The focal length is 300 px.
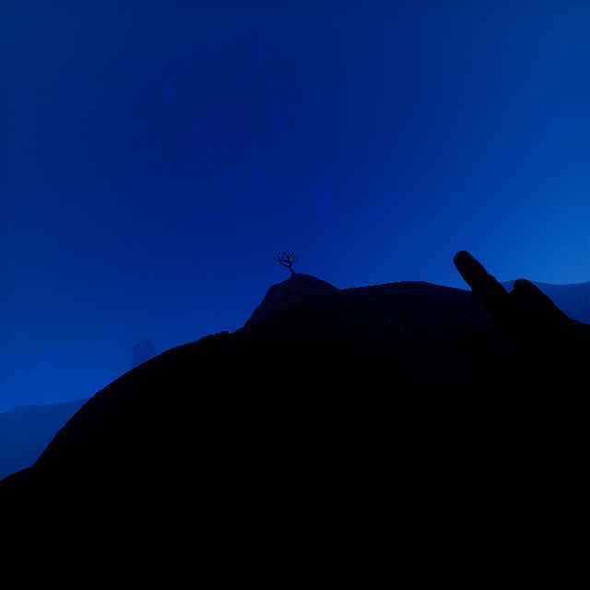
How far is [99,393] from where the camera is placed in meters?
9.50

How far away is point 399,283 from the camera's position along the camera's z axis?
25203 mm

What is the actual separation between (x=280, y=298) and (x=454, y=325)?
17.3 metres

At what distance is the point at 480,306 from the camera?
70.4ft

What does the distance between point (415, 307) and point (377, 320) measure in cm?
438

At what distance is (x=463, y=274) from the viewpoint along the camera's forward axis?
17.2ft

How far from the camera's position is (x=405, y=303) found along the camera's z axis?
911 inches

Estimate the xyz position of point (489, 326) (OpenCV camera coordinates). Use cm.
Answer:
(1203, 196, 1820)

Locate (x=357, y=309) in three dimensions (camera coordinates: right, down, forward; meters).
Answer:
(4.35, 1.00, 20.64)

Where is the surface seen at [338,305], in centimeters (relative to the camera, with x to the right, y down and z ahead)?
(303, 73, 2039)

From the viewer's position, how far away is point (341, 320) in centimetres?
1805

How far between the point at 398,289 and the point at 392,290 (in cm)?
52

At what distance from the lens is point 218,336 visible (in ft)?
35.8

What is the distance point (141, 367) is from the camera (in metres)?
9.95

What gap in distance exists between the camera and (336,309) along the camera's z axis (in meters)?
19.5

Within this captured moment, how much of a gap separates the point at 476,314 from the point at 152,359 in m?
20.6
